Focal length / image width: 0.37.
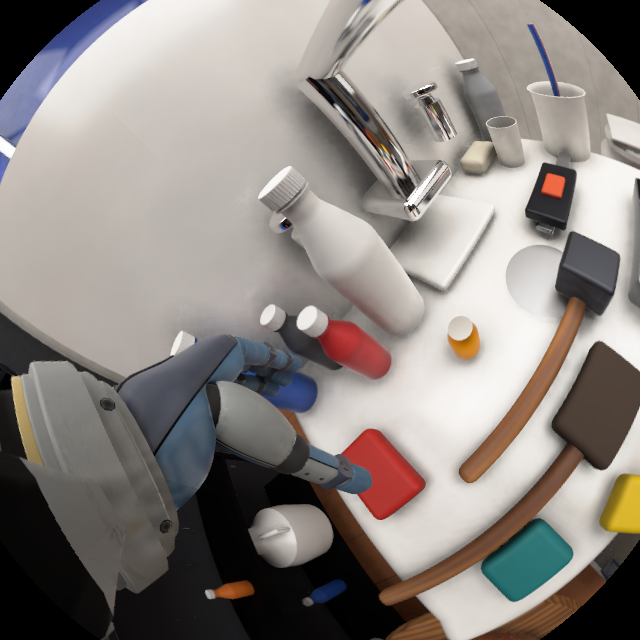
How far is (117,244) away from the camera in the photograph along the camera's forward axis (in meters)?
0.170

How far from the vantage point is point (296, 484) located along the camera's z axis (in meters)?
0.896

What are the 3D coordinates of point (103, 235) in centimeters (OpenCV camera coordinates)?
(-22.5, -8.8, 15.7)

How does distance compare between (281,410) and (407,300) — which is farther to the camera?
(281,410)

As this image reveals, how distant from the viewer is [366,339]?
0.756 feet

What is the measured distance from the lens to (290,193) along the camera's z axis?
0.148 meters

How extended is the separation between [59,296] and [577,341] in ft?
1.819

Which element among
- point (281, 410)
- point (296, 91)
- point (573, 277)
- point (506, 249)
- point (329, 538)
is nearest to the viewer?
point (573, 277)

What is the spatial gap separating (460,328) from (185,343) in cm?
26.3

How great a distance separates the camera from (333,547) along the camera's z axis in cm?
62.4

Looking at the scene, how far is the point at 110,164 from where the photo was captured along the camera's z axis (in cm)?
12.7

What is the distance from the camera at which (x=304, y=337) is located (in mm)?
263

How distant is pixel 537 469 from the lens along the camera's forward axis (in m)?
0.110

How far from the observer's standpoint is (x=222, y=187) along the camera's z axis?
200 millimetres

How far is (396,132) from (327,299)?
271 mm

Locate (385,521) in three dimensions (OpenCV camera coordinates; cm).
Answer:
(6.9, 21.4, 17.6)

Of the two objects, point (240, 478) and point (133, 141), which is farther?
point (240, 478)

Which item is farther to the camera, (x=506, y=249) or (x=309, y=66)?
(x=506, y=249)

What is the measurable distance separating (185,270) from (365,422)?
269mm

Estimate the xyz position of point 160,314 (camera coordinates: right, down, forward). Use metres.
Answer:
(-0.185, -0.006, 0.228)

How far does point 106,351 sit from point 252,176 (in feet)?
0.904

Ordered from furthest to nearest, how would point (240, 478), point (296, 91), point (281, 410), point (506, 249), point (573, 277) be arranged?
1. point (281, 410)
2. point (240, 478)
3. point (506, 249)
4. point (296, 91)
5. point (573, 277)

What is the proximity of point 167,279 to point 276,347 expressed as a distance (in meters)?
0.174
